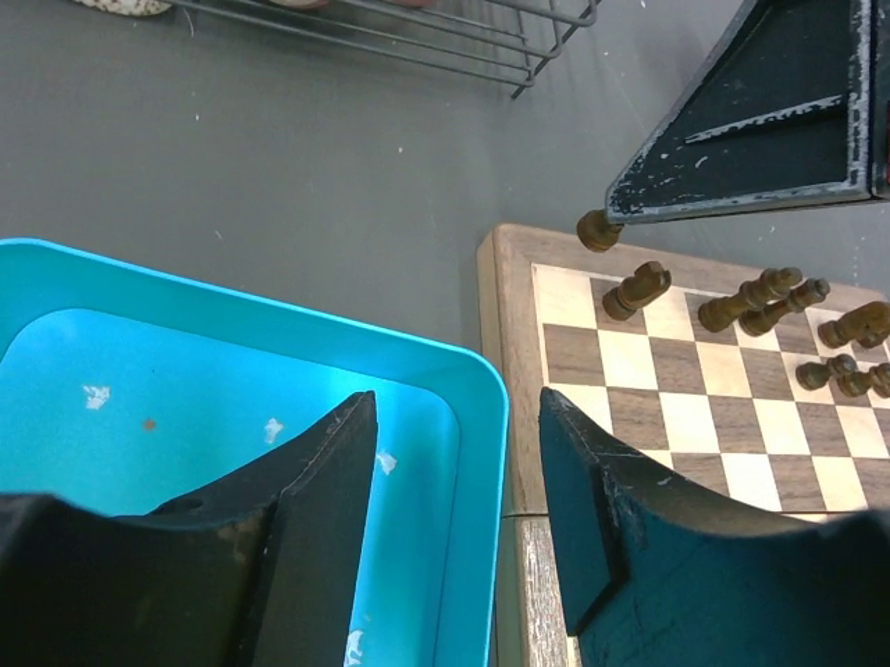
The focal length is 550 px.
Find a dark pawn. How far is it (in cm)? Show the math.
Pixel: (755, 323)
Opposite edges: (743, 329), (828, 284)
Span in the image = sqrt((828 - 743)^2 + (329 - 284)^2) = 96 px
Physical span: about 4.9 cm
Distance from the camera = focal length * physical span / span in the image = 550 * 4.9 / 96 = 28.1 cm
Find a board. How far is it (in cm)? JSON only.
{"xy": [715, 406], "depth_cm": 27.6}
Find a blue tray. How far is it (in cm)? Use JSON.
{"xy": [149, 381], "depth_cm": 21.6}
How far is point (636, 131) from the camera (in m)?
0.381
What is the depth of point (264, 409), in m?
0.227
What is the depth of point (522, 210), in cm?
31.7
